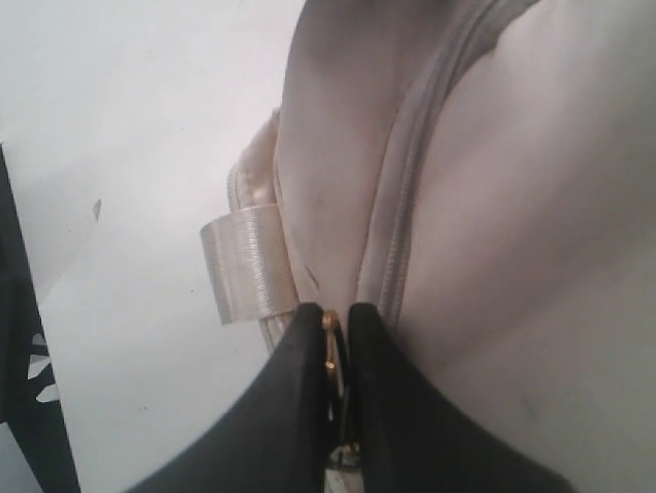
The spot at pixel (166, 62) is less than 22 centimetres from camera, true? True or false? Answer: False
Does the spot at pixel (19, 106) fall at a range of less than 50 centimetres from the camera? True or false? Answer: True
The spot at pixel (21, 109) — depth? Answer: 37.3 centimetres
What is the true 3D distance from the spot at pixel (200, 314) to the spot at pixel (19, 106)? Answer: 21.5 centimetres
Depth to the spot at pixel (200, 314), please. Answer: 31.8 centimetres
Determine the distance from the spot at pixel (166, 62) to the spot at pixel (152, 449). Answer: 24.9 centimetres
